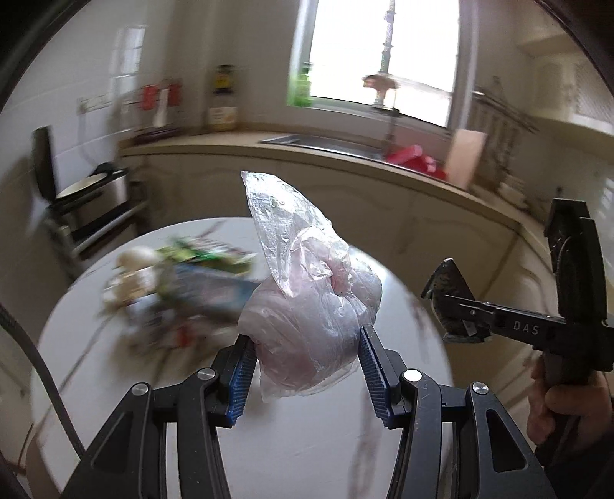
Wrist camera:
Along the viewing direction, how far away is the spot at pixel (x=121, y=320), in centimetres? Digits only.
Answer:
23.8
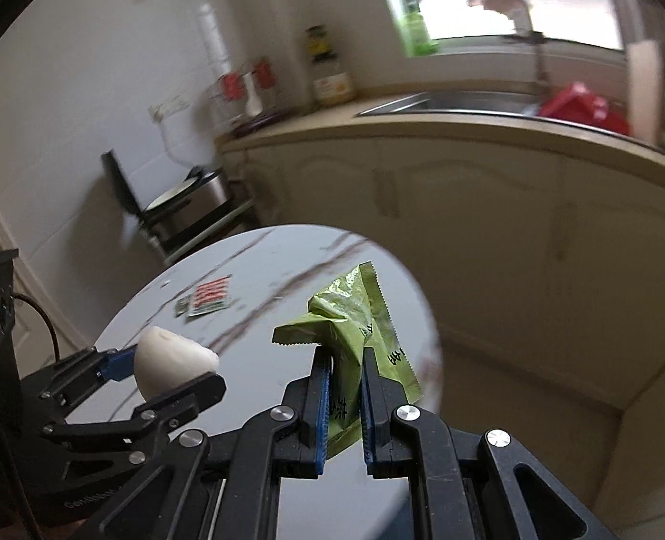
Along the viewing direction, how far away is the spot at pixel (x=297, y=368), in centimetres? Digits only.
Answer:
25.7
